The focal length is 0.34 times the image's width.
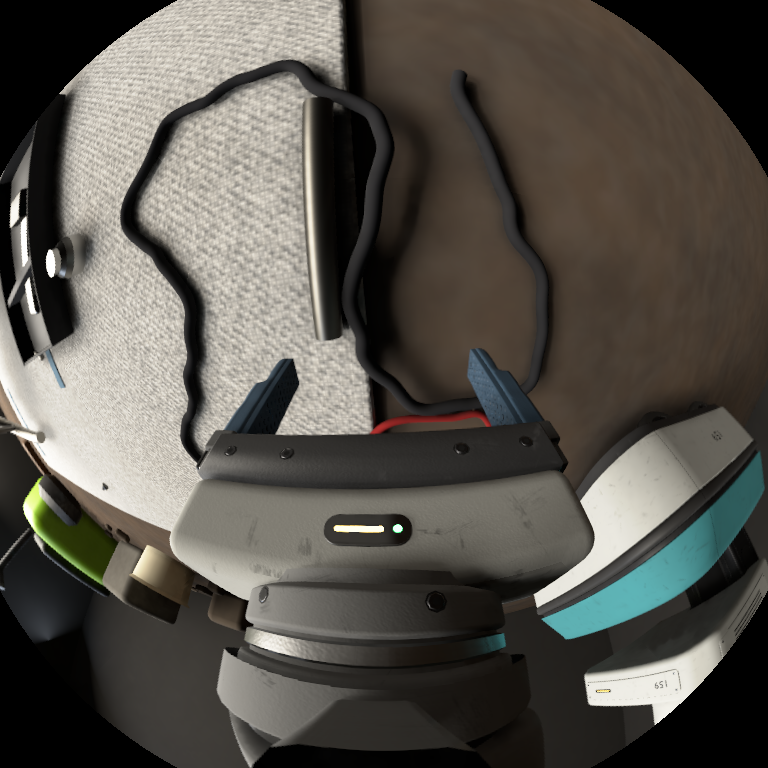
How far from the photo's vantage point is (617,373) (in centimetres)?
24.0

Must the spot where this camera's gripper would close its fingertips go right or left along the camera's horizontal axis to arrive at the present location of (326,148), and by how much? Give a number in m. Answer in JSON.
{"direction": "left", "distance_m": 0.035}

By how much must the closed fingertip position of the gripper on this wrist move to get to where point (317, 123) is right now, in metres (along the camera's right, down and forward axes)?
(-0.041, -0.156, -0.058)

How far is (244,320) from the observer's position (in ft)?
0.66

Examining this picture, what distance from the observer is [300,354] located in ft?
0.72

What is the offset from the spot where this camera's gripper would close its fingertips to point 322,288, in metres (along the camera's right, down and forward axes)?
(-0.041, -0.054, 0.005)

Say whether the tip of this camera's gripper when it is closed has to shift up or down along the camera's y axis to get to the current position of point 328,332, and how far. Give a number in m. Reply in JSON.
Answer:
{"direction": "up", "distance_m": 0.026}

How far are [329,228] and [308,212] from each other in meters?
0.02

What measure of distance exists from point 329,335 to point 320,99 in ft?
0.58

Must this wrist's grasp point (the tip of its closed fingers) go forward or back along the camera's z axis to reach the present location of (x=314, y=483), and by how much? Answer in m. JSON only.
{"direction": "back", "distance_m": 0.101}

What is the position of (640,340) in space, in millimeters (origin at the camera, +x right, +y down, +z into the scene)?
(321, -54, 214)

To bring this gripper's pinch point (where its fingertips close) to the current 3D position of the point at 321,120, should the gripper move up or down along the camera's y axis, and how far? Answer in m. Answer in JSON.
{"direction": "up", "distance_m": 0.158}

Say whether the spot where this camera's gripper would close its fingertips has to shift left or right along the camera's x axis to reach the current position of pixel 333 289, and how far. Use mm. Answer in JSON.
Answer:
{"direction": "left", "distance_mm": 34}

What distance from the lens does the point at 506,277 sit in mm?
193

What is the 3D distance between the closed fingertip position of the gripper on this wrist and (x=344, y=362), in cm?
6.8

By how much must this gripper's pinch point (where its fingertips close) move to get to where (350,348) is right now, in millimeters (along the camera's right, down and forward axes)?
(-26, -18, 52)

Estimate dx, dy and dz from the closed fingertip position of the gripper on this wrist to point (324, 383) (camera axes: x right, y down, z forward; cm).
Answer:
(-5.2, 1.1, 7.1)

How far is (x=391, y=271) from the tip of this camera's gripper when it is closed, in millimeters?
84

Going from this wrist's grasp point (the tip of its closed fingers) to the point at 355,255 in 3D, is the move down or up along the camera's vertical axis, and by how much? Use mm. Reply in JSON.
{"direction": "up", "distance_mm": 76}

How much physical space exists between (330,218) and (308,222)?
1.5cm
